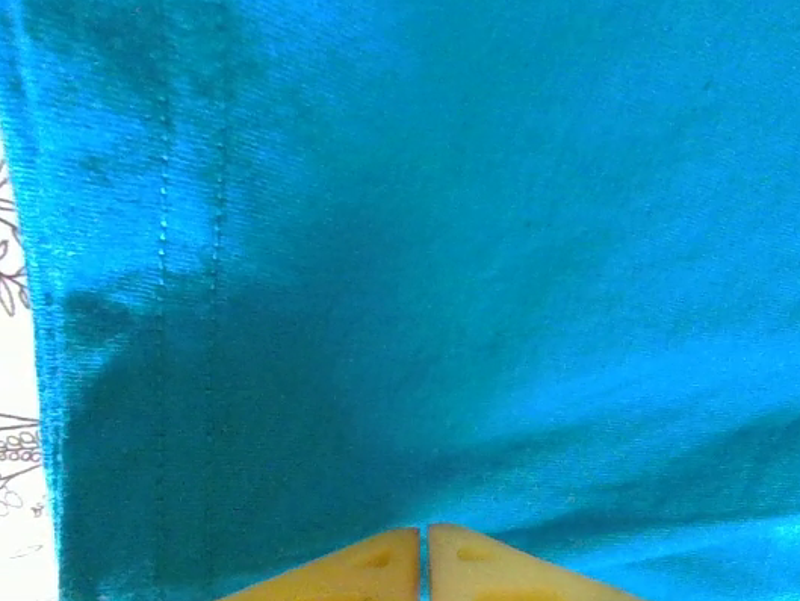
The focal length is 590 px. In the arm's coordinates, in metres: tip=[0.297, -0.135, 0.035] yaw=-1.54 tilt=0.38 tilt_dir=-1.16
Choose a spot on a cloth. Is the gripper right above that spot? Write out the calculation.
Cloth: at (517, 259)
Where the gripper would land: (394, 504)
Error right in the image ≈ 0.021 m
Error up in the image ≈ 0.044 m
Image right, in the arm's axes = (cos(yaw), sin(yaw)) = (cos(-1.54), sin(-1.54)) = (0.031, -1.000)
Image up, in the arm's axes = (-sin(yaw), cos(yaw)) = (1.000, 0.031)
Move = error right × image right + error up × image up = 0.021 × (0.031, -1.000) + 0.044 × (1.000, 0.031) = (0.045, -0.020) m
Target = tip + move = (0.297, -0.135) + (0.045, -0.020) = (0.342, -0.155) m
Length of the move = √(0.045² + (-0.020)²) = 0.049 m
Lined up (within 0.02 m)? 0.049 ≥ 0.02, so no
